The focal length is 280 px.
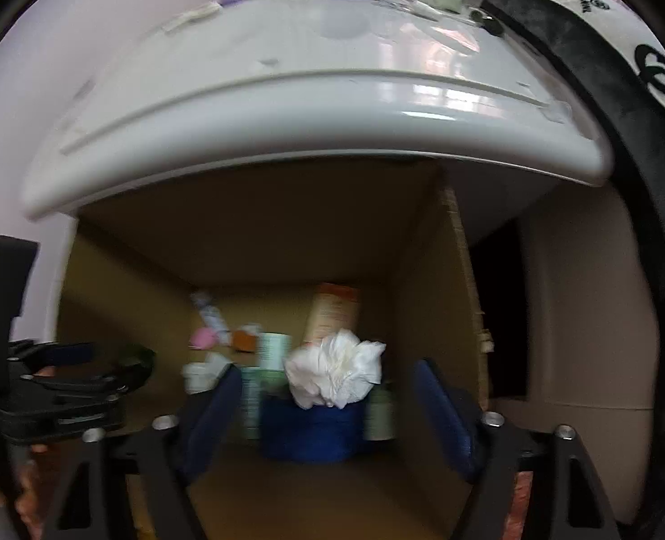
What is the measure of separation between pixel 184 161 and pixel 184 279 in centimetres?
32.9

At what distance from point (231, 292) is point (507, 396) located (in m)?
0.488

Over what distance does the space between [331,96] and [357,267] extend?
26.0cm

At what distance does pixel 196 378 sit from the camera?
39.8cm

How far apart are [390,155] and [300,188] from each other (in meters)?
0.083

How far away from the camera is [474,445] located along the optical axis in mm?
60

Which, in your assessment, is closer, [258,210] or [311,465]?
[258,210]

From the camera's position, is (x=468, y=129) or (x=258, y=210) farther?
(x=258, y=210)

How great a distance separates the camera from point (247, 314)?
437 mm

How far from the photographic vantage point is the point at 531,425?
26.9 cm

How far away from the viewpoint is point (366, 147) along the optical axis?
0.475 feet

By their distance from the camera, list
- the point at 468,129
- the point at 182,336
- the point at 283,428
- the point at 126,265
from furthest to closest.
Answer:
the point at 182,336 > the point at 283,428 > the point at 126,265 > the point at 468,129

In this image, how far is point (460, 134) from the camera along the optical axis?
13.8cm

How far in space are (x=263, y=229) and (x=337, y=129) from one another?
15.3 cm

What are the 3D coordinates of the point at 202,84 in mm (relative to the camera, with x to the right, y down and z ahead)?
(-100, -148, 164)

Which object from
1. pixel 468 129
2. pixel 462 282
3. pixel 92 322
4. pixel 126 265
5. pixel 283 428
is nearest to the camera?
pixel 468 129

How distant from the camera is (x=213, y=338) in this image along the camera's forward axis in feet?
1.393

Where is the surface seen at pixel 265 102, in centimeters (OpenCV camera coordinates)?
(-4.1, -10.6, 14.7)

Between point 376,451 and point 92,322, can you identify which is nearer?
point 92,322

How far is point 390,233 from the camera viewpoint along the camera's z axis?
283 mm

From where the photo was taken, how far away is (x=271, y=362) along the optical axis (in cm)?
39.0

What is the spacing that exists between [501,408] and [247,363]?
41.8 cm

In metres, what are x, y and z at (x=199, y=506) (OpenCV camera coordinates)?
(-0.130, 0.225, 0.170)
